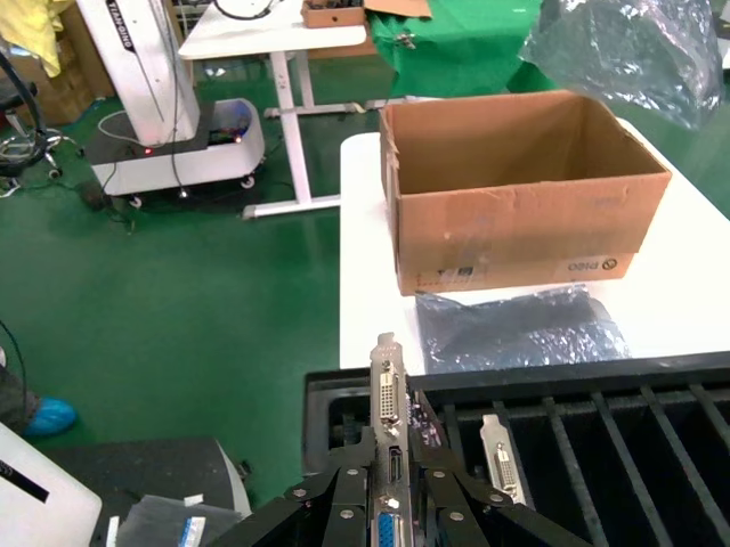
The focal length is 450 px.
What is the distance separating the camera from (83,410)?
51.49 inches

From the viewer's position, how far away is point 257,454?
1182mm

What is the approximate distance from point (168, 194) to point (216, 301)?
795 millimetres

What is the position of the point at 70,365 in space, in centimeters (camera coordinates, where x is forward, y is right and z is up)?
(143.3, -96.3, -28.8)

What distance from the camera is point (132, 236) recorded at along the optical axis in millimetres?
1900

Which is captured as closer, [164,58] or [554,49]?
[554,49]

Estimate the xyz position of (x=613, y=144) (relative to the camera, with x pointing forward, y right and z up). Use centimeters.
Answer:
(61.7, 34.2, 18.5)

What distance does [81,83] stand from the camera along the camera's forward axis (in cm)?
283.6

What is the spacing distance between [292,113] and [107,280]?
95.6 centimetres

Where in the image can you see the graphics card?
(388, 457)

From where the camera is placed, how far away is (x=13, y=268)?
180.0 centimetres

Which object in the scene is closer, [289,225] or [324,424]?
[324,424]

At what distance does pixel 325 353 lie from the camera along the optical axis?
4.603 ft

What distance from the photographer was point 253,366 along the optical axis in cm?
138.8

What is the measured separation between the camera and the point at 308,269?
1689 millimetres

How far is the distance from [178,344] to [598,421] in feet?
4.54

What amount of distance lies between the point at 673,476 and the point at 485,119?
53.5 centimetres

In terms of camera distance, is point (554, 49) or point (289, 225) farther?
point (289, 225)
